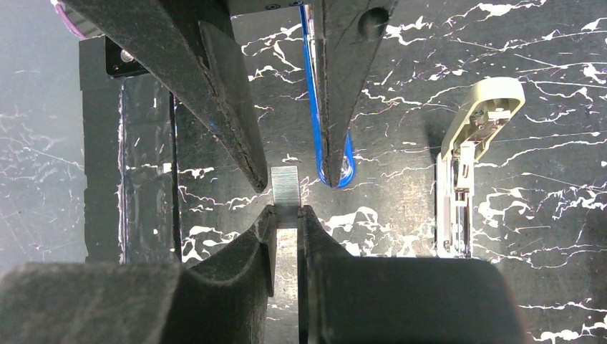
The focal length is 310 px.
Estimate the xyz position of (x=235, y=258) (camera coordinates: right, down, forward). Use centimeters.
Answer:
(-1.8, 2.2, 8.3)

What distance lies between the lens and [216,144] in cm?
34.3

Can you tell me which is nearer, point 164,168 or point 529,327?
point 529,327

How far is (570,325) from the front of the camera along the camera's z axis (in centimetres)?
26.6

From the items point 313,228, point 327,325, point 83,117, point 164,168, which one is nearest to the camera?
point 327,325

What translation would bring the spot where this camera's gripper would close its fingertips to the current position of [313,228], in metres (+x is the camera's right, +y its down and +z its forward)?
(0.011, 0.001, -0.040)

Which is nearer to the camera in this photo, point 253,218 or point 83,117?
point 253,218

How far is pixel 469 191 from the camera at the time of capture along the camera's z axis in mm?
264

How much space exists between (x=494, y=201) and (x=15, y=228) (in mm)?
559

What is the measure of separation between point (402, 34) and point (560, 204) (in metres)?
0.214

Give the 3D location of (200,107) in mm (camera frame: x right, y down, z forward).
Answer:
(-34, -22, 101)

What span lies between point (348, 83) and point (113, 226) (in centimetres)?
37.0

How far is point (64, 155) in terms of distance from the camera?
0.384 m

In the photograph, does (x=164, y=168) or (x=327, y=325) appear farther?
(x=164, y=168)

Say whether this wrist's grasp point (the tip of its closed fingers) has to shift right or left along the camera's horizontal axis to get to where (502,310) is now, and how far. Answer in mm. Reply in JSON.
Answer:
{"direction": "right", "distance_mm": 28}

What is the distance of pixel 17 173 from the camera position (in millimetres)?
399

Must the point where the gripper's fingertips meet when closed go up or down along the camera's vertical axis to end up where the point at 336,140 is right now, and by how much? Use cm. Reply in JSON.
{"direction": "up", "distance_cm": 3.0}

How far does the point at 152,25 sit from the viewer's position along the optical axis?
0.074 metres

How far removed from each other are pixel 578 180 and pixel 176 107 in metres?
0.406

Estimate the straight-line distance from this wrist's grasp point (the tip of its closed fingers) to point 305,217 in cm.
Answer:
2.7

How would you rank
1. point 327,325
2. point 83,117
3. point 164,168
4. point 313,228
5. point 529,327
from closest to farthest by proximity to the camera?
point 327,325 < point 313,228 < point 529,327 < point 164,168 < point 83,117

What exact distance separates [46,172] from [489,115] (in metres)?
0.486

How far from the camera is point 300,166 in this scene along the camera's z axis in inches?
12.69

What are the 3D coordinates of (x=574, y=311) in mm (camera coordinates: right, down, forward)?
(234, 118, 266)

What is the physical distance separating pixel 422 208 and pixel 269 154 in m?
0.163

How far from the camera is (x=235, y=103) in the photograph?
11.0cm

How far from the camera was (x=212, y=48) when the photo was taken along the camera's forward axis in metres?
0.090
